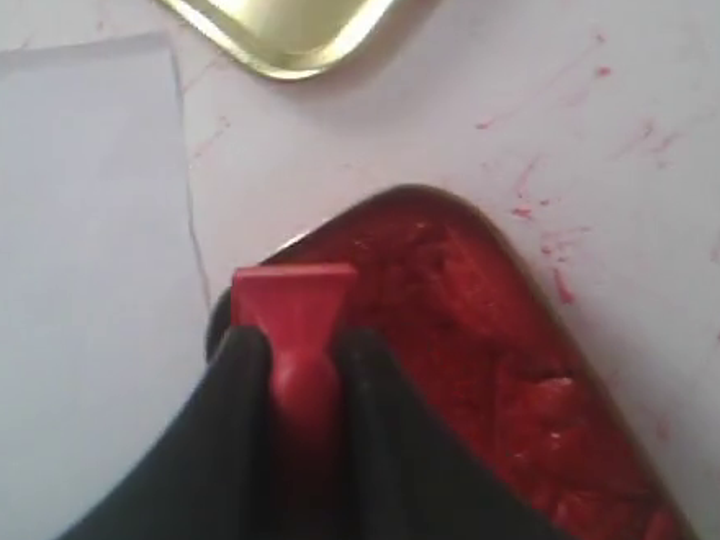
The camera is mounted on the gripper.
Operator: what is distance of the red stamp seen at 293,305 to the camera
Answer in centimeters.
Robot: 11.8
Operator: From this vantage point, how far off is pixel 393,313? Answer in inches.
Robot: 8.0
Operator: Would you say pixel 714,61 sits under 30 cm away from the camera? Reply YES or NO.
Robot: YES
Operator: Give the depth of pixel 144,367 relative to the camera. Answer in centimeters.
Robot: 23.0
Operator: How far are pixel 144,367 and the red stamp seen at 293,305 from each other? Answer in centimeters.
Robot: 12.5
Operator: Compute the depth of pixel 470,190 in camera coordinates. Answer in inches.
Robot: 8.7
